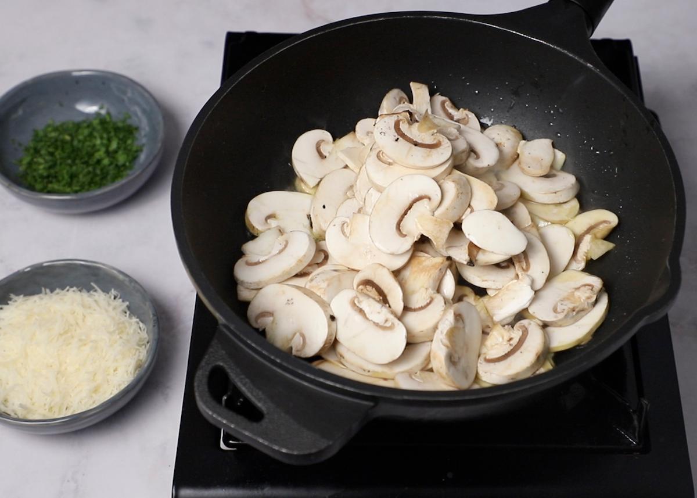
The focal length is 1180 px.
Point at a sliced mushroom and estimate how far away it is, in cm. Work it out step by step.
Position in the image: (390, 369)
Opposite edges: (342, 362), (429, 358)
Size in the image = sqrt((429 - 342)^2 + (362 - 358)^2) = 87 px
True size ≈ 4.8 cm
Distance from the camera = focal length * true size / size in the image = 1180 * 4.8 / 87 = 65.1 cm
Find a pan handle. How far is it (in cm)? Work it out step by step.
Position in the image: (273, 405)
Opposite edges: (196, 370), (347, 440)
Size in the image = sqrt((347 - 196)^2 + (440 - 370)^2) = 166 px
True size ≈ 8.3 cm
Distance from the camera = focal length * true size / size in the image = 1180 * 8.3 / 166 = 59.0 cm
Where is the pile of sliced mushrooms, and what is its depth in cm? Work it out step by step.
Position in the image: (424, 253)
Opposite edges: (243, 247), (607, 250)
Size in the image = sqrt((607 - 243)^2 + (250 - 247)^2) = 364 px
True size ≈ 21.1 cm
Distance from the camera = focal length * true size / size in the image = 1180 * 21.1 / 364 = 68.4 cm
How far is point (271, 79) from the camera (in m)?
0.749
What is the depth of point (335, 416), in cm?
58.9
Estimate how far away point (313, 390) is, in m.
0.593
